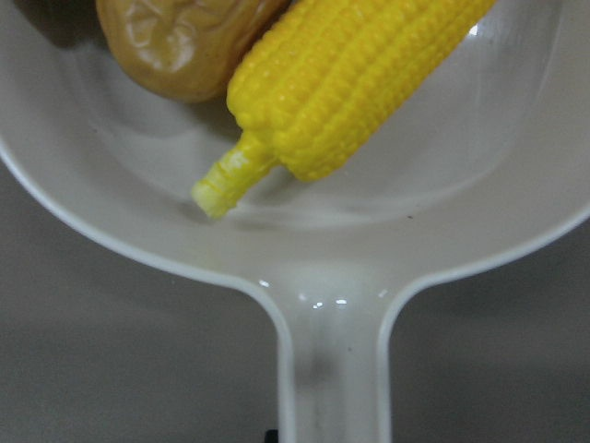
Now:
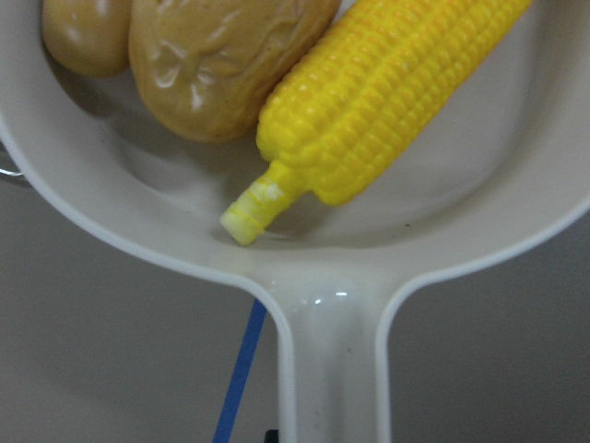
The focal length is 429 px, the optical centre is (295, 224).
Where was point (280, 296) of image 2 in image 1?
moved
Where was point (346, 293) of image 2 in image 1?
moved
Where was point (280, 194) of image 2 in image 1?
moved
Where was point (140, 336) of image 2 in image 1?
out of view
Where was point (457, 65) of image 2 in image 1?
moved
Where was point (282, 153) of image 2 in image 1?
moved
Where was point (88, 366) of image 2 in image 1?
out of view
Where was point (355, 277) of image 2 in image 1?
moved
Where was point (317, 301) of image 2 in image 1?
moved
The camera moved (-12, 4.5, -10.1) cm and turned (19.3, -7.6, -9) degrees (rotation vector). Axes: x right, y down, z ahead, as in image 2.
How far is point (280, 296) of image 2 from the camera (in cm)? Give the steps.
Same point in image 1: it moved, so can't triangulate
Estimated depth ≈ 13.2 cm
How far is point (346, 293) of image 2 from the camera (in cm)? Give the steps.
Same point in image 1: it moved, so can't triangulate
Estimated depth ≈ 13.7 cm
